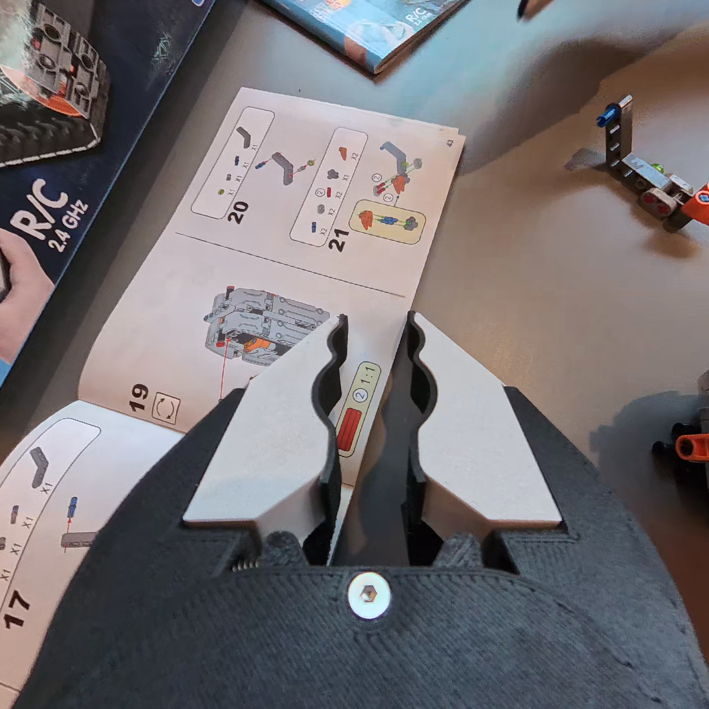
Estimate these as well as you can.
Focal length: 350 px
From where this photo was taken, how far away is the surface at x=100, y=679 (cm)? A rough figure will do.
5 cm from the camera.
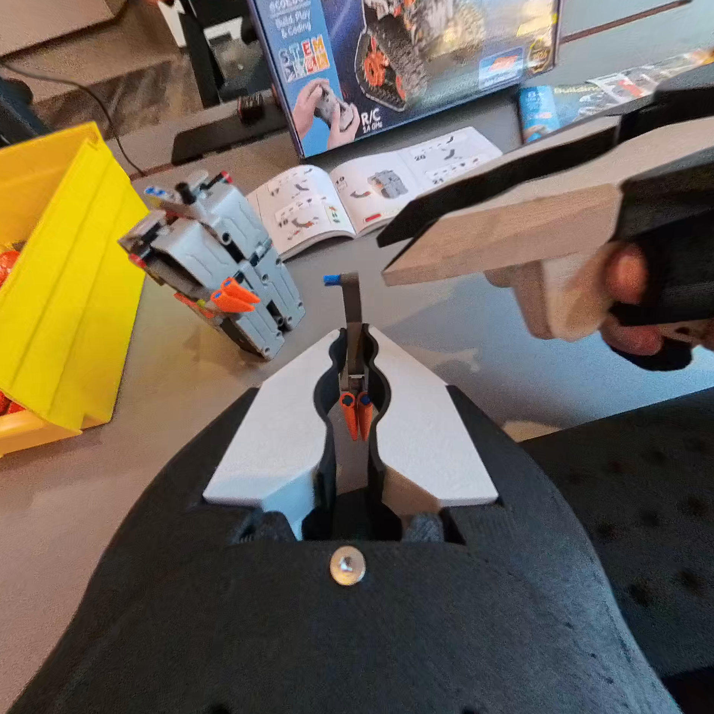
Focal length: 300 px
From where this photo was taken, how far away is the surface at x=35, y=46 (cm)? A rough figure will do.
389 cm from the camera.
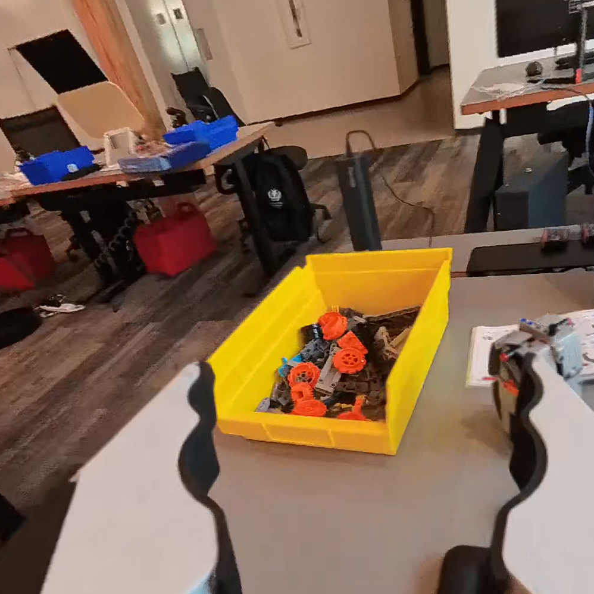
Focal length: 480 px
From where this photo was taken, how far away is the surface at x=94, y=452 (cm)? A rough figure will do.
182 cm from the camera.
